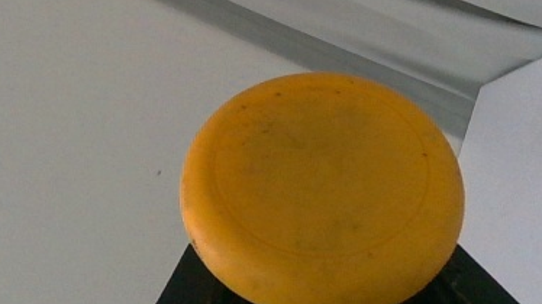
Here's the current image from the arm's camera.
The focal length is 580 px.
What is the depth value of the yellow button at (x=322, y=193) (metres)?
Roughly 0.070 m.
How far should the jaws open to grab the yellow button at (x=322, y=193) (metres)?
I'd say 0.033 m.
